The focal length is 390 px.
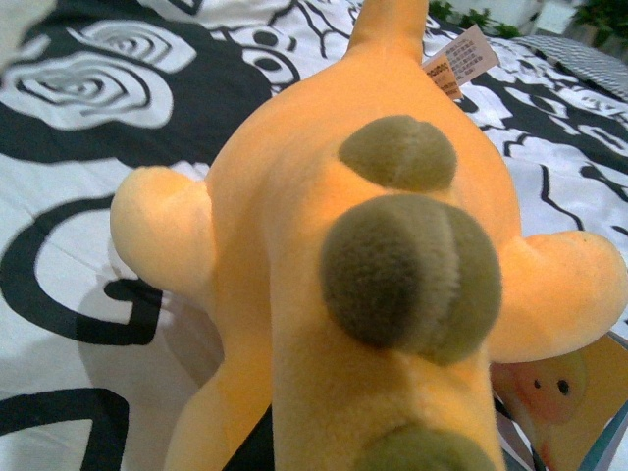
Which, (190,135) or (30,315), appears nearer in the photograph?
(30,315)

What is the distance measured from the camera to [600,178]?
490 mm

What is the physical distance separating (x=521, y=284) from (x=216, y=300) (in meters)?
0.093

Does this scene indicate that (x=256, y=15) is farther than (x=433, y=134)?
Yes

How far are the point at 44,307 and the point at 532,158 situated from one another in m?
0.528

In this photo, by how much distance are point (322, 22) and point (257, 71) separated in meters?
0.291

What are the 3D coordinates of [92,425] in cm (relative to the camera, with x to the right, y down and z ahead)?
(-8.4, 7.0, 14.7)

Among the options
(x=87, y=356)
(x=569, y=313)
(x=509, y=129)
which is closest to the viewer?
(x=569, y=313)

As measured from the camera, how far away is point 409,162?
66 mm

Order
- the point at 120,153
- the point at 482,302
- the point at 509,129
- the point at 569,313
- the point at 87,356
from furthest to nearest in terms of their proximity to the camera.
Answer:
1. the point at 509,129
2. the point at 120,153
3. the point at 87,356
4. the point at 569,313
5. the point at 482,302

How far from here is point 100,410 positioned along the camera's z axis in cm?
15.1

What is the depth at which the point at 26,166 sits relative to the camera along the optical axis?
237 mm

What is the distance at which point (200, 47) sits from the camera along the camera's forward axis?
0.467m

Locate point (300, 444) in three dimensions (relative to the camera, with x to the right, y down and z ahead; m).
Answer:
(-0.002, 0.031, 0.059)

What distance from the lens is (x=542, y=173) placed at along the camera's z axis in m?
0.459

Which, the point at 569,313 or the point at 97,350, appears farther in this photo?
the point at 97,350

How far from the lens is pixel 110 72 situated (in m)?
0.359

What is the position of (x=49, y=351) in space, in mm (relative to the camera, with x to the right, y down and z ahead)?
(-110, 47, 161)

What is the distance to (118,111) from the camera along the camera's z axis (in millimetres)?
313

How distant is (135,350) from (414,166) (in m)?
0.157

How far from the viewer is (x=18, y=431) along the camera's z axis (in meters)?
0.138

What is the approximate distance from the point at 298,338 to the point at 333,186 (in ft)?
0.087

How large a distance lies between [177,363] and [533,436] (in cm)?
17.0
